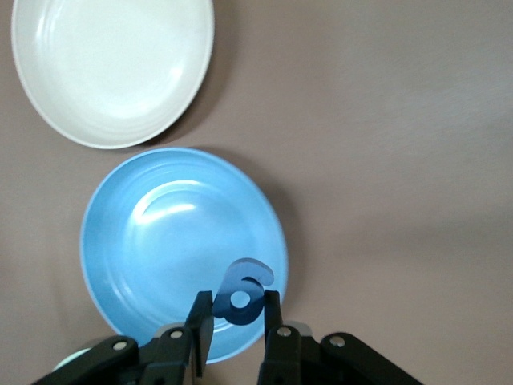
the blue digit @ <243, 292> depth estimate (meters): 0.15
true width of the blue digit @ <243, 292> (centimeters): 2
